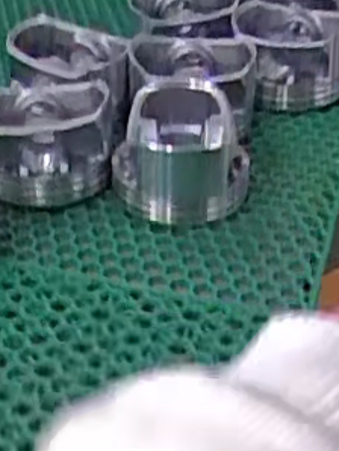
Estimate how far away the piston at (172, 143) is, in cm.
48.2
